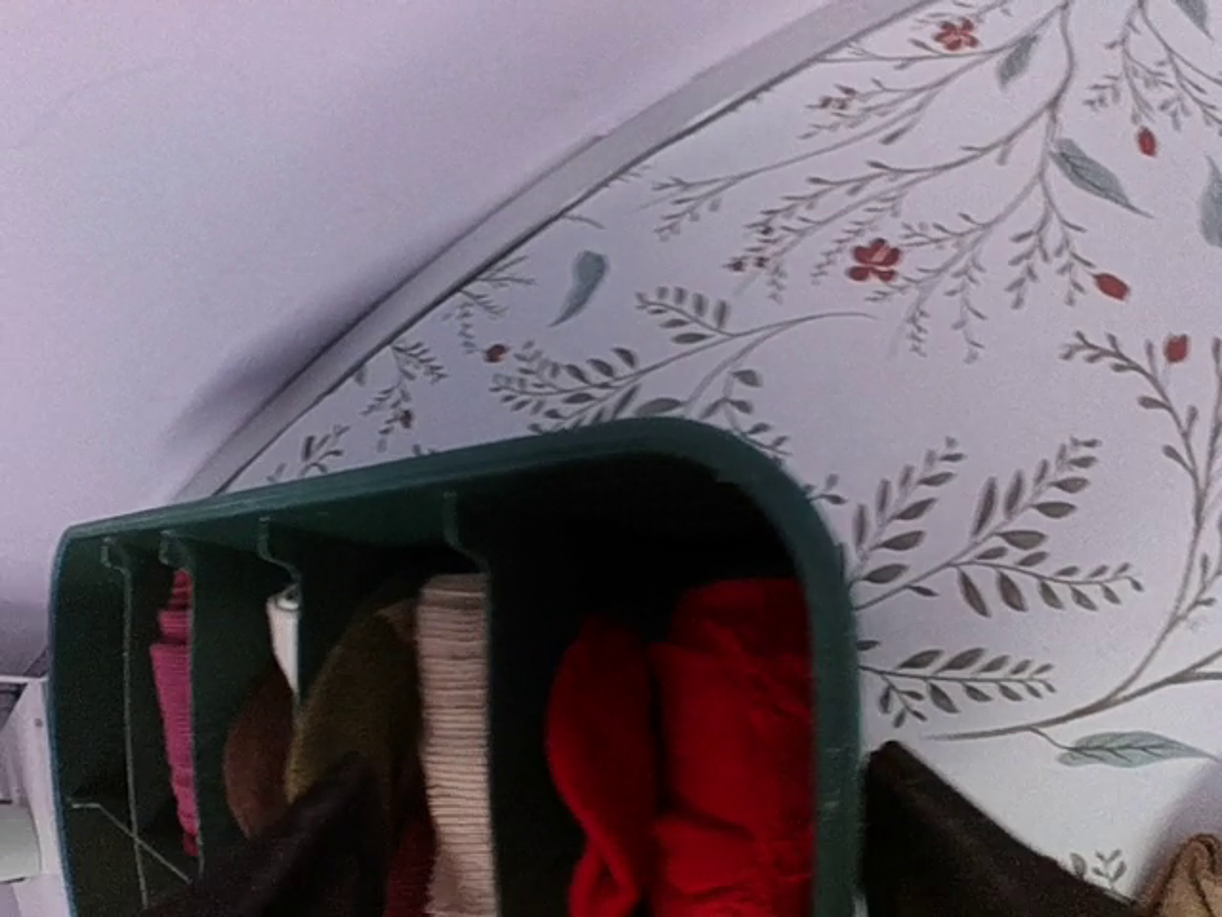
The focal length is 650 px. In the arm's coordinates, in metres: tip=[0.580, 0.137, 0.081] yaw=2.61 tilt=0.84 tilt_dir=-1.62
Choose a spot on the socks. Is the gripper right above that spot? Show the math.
Socks: pixel (707, 765)
Spot straight below the gripper: (673, 765)
Gap right in the picture ~ 0.007 m
Gap up in the picture ~ 0.000 m
Picture right, in the arm's axes = (cos(yaw), sin(yaw)) = (cos(2.61), sin(2.61)) = (-0.862, 0.507)
Picture up, in the arm's axes = (-sin(yaw), cos(yaw)) = (-0.507, -0.862)
Move = gap right * picture right + gap up * picture up = 0.007 * (-0.862, 0.507) + 0.000 * (-0.507, -0.862) = (-0.006, 0.004) m
Target = tip + move = (0.580, 0.137) + (-0.006, 0.004) = (0.574, 0.141) m
Length of the move = sqrt((-0.006)**2 + 0.004**2) = 0.007 m
Lined up (within 0.02 m)? 0.007 < 0.02, so yes
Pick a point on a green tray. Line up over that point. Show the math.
Green tray: pixel (820, 554)
Spot straight below the gripper: (673, 765)
Gap right in the picture ~ 0.035 m
Gap up in the picture ~ 0.033 m
Picture right, in the arm's axes = (cos(yaw), sin(yaw)) = (cos(2.61), sin(2.61)) = (-0.862, 0.507)
Picture up, in the arm's axes = (-sin(yaw), cos(yaw)) = (-0.507, -0.862)
Move = gap right * picture right + gap up * picture up = 0.035 * (-0.862, 0.507) + 0.033 * (-0.507, -0.862) = (-0.047, -0.011) m
Target = tip + move = (0.580, 0.137) + (-0.047, -0.011) = (0.533, 0.126) m
Length of the move = sqrt((-0.047)**2 + (-0.011)**2) = 0.048 m
Already lined up (within 0.02 m)? 0.048 >= 0.02, so no
